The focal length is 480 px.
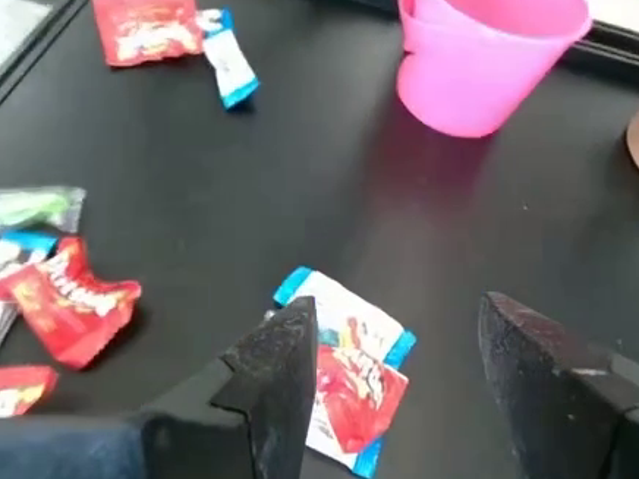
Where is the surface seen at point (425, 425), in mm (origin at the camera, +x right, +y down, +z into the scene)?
(66, 115, 290)

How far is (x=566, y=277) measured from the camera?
14.34 inches

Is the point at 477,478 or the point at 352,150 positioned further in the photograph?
the point at 352,150

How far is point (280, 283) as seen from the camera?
329mm

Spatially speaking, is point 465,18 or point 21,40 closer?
point 465,18

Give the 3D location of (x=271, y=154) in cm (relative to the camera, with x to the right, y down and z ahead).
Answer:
(-3.8, -6.9, 39.0)

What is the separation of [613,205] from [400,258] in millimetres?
219

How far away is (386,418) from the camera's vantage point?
27.4cm

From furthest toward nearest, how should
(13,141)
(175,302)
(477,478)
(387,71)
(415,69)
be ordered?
(387,71), (415,69), (13,141), (175,302), (477,478)

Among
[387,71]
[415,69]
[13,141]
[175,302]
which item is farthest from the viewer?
[387,71]

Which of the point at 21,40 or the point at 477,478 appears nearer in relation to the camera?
the point at 477,478

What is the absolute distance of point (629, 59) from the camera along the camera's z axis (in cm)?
51.8

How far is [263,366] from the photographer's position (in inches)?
2.82

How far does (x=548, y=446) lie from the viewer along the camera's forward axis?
2.92 inches

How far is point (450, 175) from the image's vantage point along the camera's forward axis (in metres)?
0.41

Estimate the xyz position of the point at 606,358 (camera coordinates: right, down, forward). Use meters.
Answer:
(0.044, 0.018, 0.070)

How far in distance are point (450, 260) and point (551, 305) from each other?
3.29 inches

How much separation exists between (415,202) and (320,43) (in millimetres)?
206

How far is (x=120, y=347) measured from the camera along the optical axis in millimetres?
292

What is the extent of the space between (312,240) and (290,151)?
88 mm

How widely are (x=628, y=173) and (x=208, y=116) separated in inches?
15.49

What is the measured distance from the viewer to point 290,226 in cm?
35.6

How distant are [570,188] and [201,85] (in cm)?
34.2
